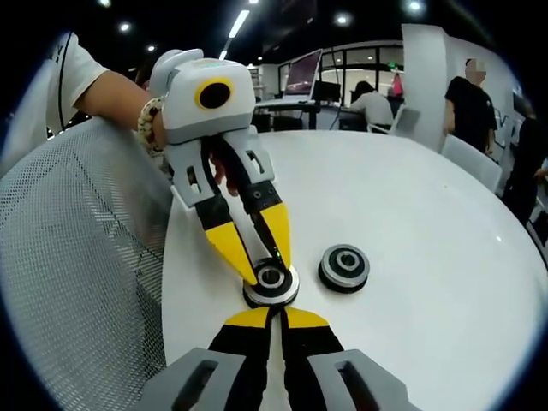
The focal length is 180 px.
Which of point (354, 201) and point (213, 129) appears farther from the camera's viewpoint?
point (354, 201)

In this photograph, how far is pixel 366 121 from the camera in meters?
1.63

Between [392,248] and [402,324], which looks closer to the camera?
[402,324]

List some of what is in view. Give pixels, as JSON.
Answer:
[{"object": "black ring", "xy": [294, 288]}]

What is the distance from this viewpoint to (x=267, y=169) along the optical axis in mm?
142

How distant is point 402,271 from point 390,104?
7.582ft

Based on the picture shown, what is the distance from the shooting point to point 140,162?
217 millimetres

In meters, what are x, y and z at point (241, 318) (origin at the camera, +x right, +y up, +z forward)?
(-0.018, -0.053, 0.084)

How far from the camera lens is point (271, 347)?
0.10 m

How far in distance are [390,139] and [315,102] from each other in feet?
1.27

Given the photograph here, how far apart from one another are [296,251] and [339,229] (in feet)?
0.20

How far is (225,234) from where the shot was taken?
0.12m

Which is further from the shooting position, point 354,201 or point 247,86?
point 354,201

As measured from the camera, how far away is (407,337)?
3.63 inches

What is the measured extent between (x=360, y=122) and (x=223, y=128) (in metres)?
2.10

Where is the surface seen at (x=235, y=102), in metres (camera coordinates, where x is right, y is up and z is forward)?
(-0.029, 0.080, 0.105)

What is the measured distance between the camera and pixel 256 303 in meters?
0.12

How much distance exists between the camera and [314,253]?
0.555ft
